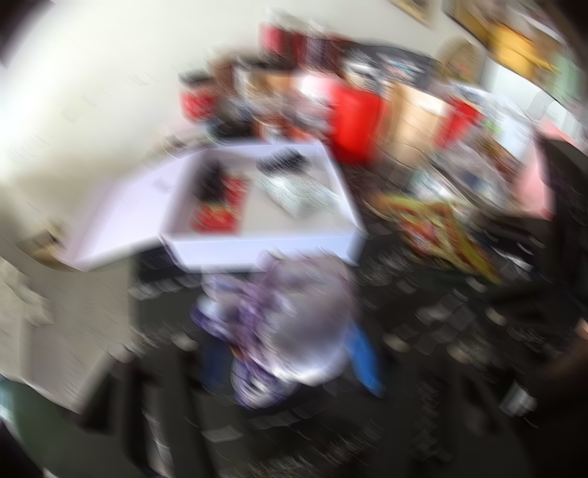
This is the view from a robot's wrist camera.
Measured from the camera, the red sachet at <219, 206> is 33.1 centimeters away.
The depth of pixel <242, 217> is 33.2 centimeters.
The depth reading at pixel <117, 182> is 39.1 centimeters.
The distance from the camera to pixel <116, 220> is 28.8 centimeters.
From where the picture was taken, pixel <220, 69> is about 36.8 centimeters away.
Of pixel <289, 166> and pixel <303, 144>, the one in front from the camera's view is pixel <289, 166>.
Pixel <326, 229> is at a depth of 32.5 centimeters.
